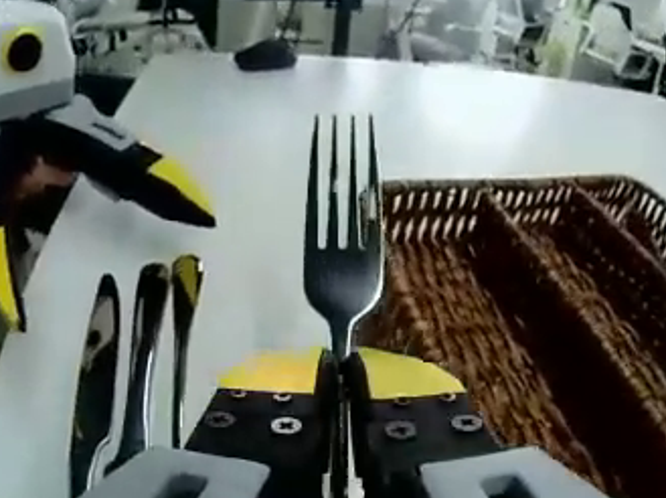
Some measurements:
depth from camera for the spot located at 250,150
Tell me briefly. It's 36.2 centimetres away.
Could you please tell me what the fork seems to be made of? Shiny metal
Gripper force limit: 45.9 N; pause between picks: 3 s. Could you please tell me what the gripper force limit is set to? The gripper force limit is set to 45.9 N.
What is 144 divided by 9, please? Sixteen
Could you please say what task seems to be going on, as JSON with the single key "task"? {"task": "sorting cutlery into a divided basket"}
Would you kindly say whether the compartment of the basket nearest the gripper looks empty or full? It looks empty
